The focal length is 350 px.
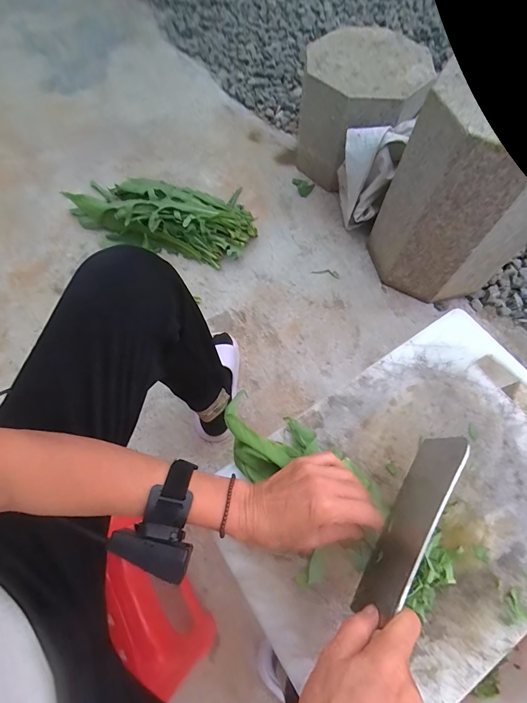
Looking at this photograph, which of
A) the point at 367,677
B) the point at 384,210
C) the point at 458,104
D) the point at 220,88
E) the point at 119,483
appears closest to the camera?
the point at 367,677

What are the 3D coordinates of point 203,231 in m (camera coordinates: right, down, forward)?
(-0.142, -0.284, 0.824)

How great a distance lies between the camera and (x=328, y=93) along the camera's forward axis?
2.505ft

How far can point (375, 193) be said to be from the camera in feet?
2.551

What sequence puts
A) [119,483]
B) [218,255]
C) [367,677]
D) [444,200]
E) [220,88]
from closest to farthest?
[367,677], [119,483], [444,200], [218,255], [220,88]

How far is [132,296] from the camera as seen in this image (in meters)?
0.349

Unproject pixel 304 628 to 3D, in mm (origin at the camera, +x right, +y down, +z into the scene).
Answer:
(37, 253, 317)

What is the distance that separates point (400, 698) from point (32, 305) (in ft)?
2.921

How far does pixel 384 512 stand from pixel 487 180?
1.675 feet

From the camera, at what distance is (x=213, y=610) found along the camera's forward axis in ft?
1.925

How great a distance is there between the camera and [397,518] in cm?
32.6

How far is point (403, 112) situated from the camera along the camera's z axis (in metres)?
0.748

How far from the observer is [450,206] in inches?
23.36

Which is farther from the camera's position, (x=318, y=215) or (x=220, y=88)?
(x=220, y=88)

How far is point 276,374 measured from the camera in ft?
2.459

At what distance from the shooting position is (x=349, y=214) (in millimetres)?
839

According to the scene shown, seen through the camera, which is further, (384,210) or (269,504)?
(384,210)

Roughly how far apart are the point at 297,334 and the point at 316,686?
0.623 m

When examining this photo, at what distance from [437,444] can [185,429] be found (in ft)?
1.623

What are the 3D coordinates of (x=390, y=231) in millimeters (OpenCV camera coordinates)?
(275, -260, 751)

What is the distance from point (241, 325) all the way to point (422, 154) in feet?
1.547

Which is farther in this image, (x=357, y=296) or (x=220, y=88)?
(x=220, y=88)

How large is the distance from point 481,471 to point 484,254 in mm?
465
